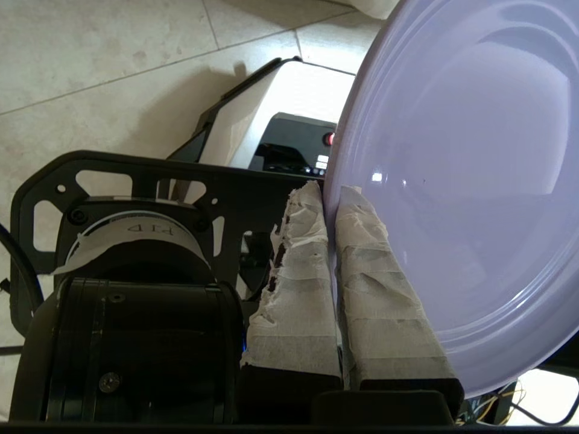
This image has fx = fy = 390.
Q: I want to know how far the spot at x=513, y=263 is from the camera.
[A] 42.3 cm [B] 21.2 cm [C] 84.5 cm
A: B
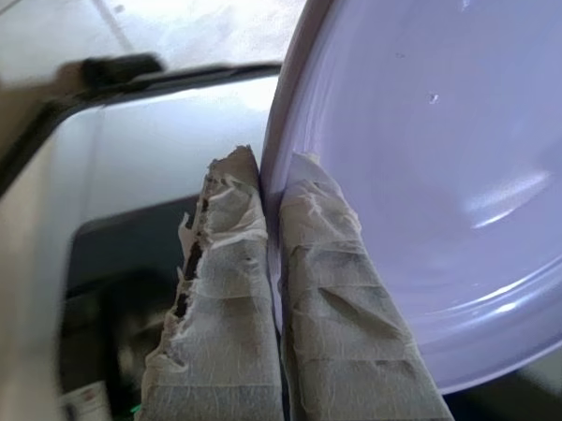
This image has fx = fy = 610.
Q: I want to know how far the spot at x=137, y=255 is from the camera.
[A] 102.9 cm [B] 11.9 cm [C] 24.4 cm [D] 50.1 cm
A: D
